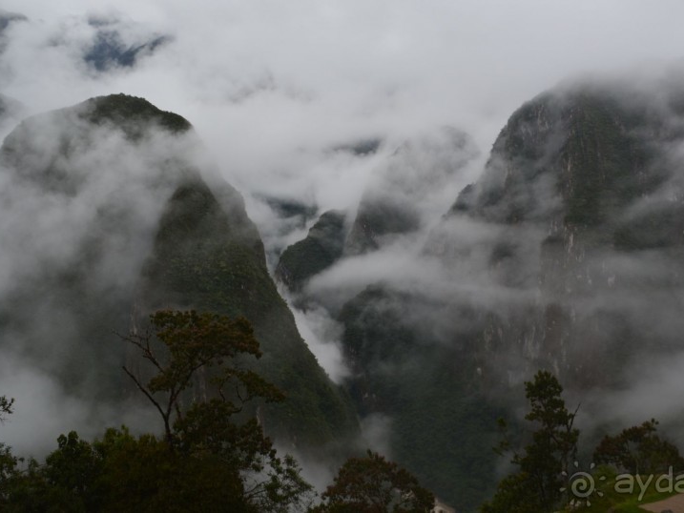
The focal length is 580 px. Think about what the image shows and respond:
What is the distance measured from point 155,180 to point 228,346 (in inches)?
2749

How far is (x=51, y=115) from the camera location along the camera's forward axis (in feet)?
263

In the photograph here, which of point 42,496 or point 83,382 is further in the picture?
point 83,382

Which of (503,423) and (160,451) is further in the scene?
(503,423)

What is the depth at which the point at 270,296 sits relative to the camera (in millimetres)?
75854

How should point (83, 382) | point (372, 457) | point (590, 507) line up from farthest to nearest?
point (83, 382) > point (372, 457) > point (590, 507)

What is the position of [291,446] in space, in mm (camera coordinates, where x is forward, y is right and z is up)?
(63742, -5550, -20922)

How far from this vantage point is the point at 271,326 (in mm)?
74156

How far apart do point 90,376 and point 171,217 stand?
2092cm

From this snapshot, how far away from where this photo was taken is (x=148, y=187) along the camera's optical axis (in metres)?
79.1

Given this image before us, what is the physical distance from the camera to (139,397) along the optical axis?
62569 millimetres

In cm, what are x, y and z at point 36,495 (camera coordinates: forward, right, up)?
(1434, -745, -584)

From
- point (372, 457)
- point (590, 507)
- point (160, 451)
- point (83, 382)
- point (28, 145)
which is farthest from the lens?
point (28, 145)

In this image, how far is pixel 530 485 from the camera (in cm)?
2318

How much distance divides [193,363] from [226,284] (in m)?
57.2

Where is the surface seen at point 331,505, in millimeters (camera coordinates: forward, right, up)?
(19048, -344, -8210)

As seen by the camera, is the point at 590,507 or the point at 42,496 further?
the point at 590,507

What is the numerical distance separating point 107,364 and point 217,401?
185 ft

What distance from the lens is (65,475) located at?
15349 millimetres

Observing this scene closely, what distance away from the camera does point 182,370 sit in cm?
1463

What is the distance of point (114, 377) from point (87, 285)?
13.1 metres

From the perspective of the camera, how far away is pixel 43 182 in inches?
2994

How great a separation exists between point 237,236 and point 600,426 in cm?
5285
